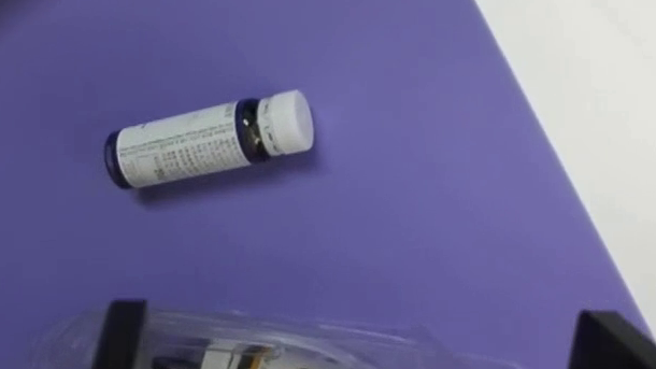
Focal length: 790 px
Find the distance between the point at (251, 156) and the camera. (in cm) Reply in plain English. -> In camera coordinates, the point at (251, 156) has a depth of 28.8 cm.
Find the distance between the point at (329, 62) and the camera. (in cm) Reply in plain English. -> In camera coordinates, the point at (329, 62) has a depth of 30.0 cm.
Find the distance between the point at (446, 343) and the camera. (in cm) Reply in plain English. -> In camera coordinates, the point at (446, 343) has a depth of 28.1 cm.
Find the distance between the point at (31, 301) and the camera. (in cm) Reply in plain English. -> In camera coordinates, the point at (31, 301) has a depth of 33.4 cm.
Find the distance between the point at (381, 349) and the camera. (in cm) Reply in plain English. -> In camera coordinates, the point at (381, 349) has a depth of 27.5 cm.
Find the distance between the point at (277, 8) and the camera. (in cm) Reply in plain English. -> In camera coordinates, the point at (277, 8) has a depth of 30.7 cm.
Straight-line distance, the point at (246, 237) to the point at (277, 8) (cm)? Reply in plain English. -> A string stretched from the point at (246, 237) to the point at (277, 8) would measure 8.8 cm.
